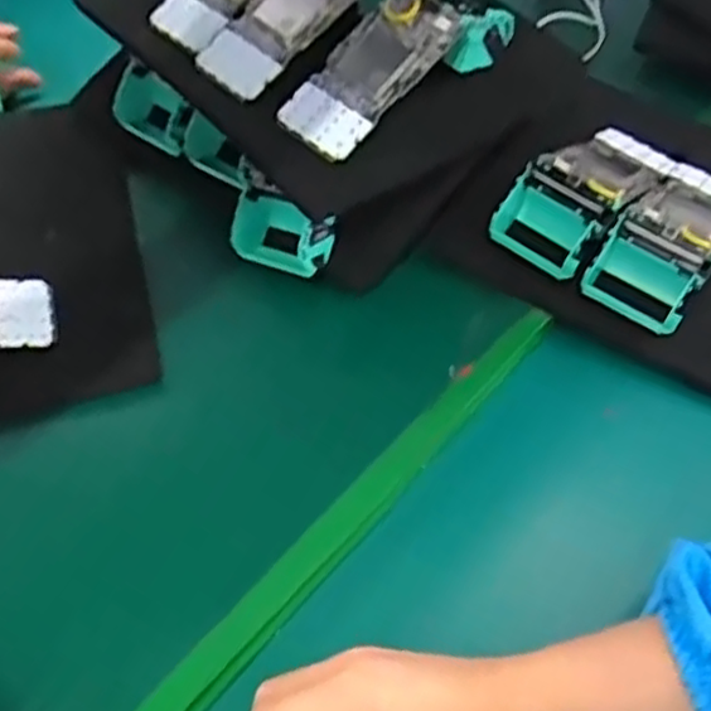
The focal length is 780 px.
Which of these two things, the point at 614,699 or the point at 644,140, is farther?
the point at 644,140

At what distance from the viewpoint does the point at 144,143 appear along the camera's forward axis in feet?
2.306

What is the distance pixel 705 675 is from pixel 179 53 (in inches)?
21.78

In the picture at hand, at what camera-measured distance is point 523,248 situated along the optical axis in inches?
22.83

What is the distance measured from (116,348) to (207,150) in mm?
182

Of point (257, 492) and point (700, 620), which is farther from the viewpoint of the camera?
point (257, 492)

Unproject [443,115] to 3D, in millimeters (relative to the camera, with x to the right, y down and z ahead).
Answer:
(66, -166, 598)

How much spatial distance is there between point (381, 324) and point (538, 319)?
115 millimetres

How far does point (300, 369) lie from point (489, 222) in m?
0.173

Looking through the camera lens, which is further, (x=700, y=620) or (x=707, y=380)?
(x=707, y=380)

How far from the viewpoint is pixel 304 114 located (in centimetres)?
57.7

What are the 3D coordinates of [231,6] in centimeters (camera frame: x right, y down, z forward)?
(-8.9, -25.1, 64.2)

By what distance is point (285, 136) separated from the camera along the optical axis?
1.873ft

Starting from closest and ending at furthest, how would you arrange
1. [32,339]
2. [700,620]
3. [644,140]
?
[700,620]
[32,339]
[644,140]

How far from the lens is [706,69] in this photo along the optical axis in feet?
2.304

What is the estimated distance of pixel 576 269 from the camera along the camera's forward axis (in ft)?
1.790

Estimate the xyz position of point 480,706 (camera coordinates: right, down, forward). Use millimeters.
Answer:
(61, 171, 355)

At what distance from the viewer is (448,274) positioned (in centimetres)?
58.0

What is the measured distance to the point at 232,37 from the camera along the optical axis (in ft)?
2.039

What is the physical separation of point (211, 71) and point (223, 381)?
0.744 feet

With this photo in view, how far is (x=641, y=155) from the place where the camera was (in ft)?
2.088

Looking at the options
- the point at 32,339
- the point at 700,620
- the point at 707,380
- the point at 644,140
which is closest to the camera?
the point at 700,620

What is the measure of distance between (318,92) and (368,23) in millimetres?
65
